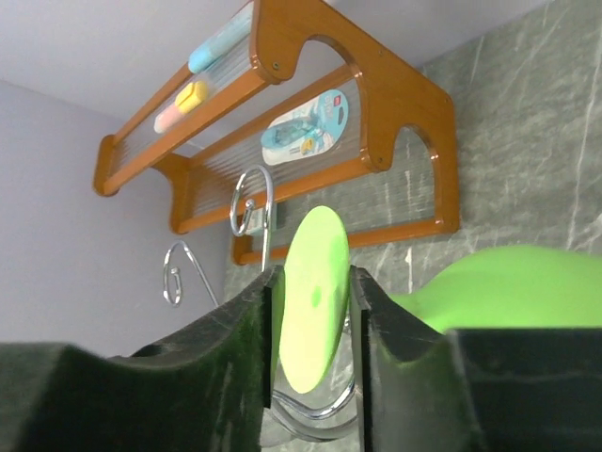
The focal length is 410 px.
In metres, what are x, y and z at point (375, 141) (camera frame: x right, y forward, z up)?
(0.077, 0.413, 0.086)

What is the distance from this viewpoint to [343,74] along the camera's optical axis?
47.5 centimetres

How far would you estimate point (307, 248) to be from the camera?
184 millimetres

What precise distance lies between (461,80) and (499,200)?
181 mm

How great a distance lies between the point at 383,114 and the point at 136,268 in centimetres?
61.3

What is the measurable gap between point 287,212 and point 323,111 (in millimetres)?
317

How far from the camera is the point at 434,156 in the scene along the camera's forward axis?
19.19 inches

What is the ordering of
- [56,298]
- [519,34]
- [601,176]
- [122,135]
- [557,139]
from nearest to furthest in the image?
1. [601,176]
2. [557,139]
3. [519,34]
4. [122,135]
5. [56,298]

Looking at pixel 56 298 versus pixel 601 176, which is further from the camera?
pixel 56 298

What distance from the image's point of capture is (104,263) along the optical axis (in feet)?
2.628

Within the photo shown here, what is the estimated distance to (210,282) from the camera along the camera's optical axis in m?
0.911

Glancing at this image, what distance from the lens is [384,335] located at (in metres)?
0.079

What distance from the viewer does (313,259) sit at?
0.176 m

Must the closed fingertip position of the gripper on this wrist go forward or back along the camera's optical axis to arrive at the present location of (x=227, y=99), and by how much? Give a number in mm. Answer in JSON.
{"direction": "forward", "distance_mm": 241}

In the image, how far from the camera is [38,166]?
760 millimetres

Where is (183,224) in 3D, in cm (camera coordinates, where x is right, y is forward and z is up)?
(-20.7, 74.6, 0.3)

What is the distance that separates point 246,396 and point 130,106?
2.724 feet

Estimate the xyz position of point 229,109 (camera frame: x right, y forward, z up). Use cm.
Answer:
(-6.7, 39.2, 11.0)

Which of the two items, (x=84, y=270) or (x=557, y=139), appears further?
(x=84, y=270)

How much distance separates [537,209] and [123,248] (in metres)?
0.727

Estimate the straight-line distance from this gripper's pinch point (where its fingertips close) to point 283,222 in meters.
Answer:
0.638

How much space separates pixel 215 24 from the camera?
0.561m

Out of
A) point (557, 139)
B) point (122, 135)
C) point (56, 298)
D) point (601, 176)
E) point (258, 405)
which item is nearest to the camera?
point (258, 405)

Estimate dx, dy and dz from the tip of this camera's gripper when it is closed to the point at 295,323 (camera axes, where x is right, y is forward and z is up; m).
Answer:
(-0.008, 0.026, -0.023)

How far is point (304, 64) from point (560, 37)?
1.004 feet

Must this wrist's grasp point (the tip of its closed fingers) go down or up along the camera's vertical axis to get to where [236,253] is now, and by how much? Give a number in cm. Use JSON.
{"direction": "down", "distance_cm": 3.8}

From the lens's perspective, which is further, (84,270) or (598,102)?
(84,270)
